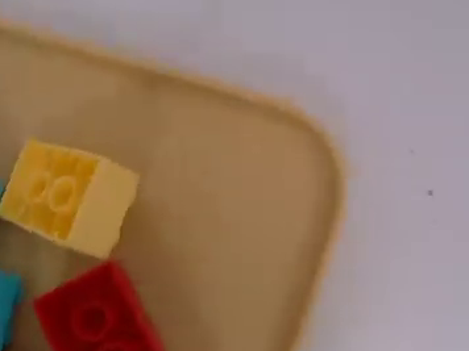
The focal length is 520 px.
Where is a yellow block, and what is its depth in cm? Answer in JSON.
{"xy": [69, 195], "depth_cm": 18.3}
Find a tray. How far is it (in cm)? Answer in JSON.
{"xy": [229, 224], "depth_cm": 19.6}
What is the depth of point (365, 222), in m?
0.193
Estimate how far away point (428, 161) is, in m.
0.193
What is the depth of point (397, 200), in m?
0.193
